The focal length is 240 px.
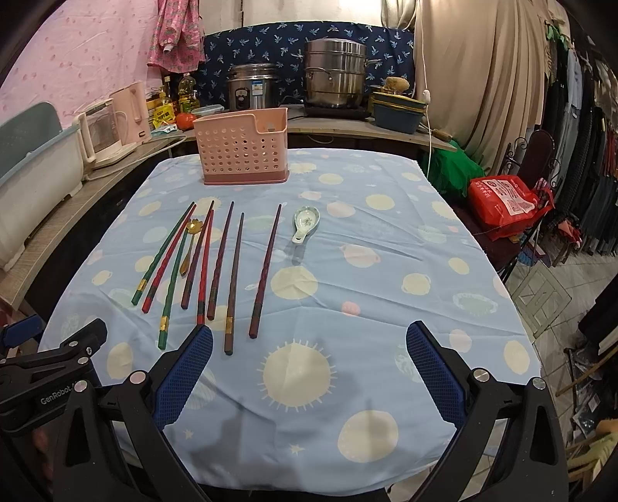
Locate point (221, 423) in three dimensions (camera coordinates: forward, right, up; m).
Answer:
(0.159, -0.075, -0.139)

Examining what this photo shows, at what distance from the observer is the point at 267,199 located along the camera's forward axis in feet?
1.358

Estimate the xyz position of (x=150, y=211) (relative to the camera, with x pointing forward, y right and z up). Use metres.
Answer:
(0.403, -0.326, 0.099)

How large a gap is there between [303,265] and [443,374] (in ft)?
0.768

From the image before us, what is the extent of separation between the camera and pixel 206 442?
0.470ft

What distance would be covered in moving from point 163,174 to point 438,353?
0.702 m

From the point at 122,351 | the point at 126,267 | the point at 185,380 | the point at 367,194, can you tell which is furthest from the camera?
the point at 367,194

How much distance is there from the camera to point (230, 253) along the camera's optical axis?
1.020ft

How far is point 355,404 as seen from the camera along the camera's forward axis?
6.93 inches

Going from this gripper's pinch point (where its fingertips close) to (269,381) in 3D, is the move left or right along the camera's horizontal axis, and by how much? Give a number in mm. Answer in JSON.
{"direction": "left", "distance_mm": 38}

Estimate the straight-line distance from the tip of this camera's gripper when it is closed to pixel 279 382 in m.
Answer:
0.099

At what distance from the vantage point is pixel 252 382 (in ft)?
0.622

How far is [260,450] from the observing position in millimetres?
145

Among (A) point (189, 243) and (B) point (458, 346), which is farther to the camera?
(A) point (189, 243)

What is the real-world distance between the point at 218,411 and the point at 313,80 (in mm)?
1088

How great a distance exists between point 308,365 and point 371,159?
554 mm

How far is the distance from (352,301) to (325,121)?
825mm

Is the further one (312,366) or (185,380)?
(312,366)

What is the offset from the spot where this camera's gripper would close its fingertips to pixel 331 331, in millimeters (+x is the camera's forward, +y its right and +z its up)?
(101, 20, -34)

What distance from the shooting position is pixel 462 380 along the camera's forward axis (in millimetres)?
64

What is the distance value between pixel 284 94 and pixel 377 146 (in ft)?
2.293

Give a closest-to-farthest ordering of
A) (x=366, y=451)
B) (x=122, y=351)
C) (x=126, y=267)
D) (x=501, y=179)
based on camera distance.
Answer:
(x=366, y=451) < (x=122, y=351) < (x=126, y=267) < (x=501, y=179)

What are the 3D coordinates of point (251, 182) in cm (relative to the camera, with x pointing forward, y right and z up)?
(46.5, -12.1, 15.8)

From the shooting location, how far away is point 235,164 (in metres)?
0.440

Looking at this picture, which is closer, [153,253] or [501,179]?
[153,253]

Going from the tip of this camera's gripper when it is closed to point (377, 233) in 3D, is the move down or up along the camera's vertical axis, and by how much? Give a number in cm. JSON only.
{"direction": "up", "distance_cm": 7.6}

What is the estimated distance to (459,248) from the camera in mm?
328
